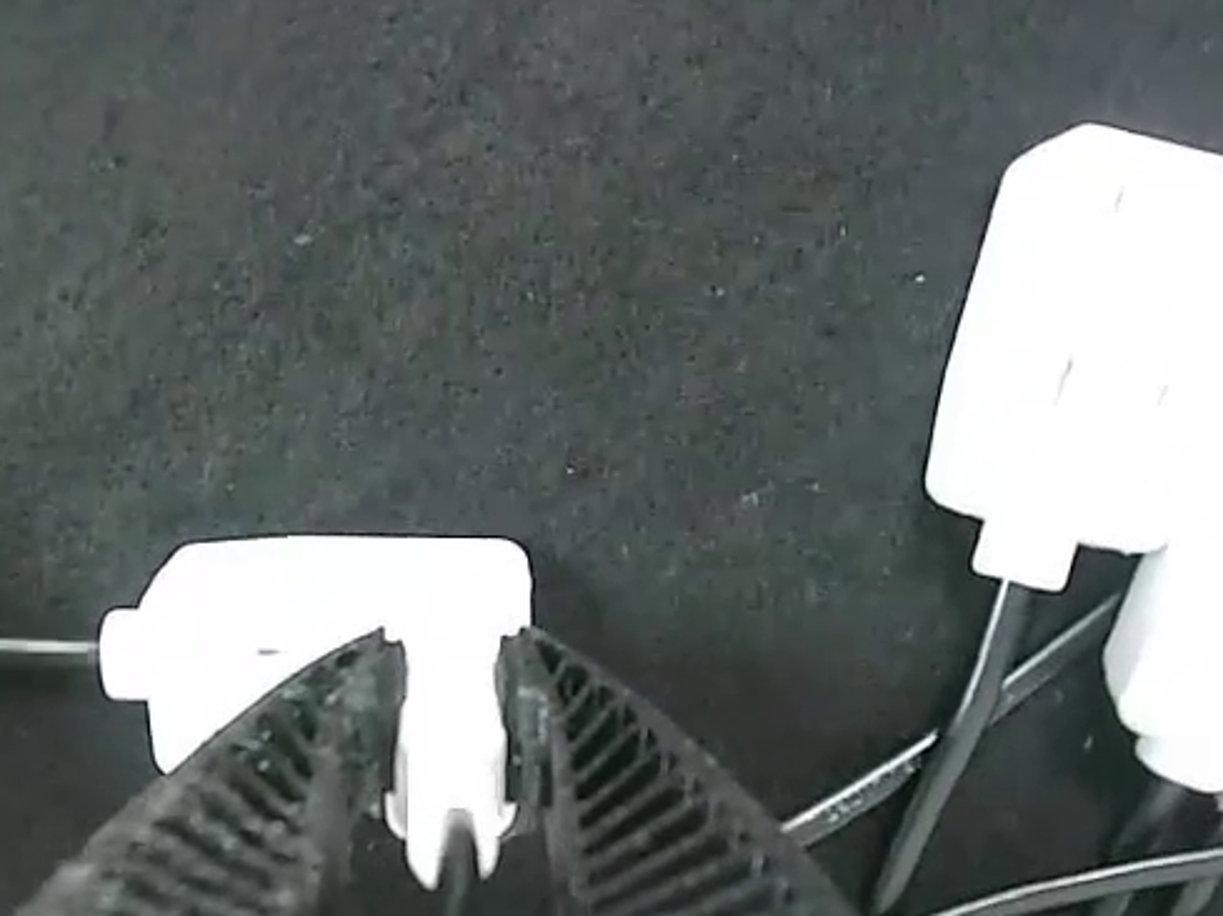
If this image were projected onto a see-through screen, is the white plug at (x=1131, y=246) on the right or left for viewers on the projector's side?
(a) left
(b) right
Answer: b
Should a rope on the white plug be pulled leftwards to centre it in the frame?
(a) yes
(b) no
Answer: a
